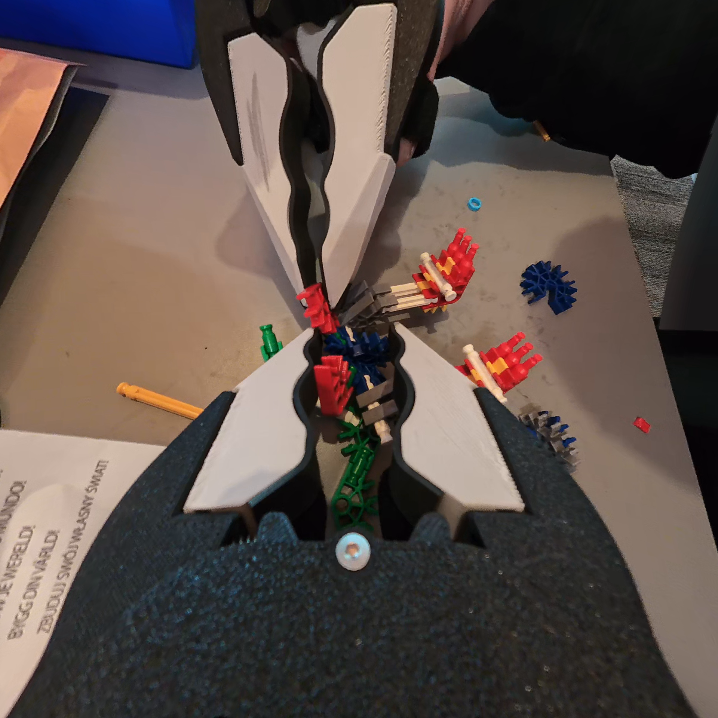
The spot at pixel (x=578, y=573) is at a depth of 5.2 centimeters.
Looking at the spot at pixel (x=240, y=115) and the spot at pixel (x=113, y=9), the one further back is the spot at pixel (x=113, y=9).
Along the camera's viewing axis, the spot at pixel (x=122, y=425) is 14.2 centimeters out.
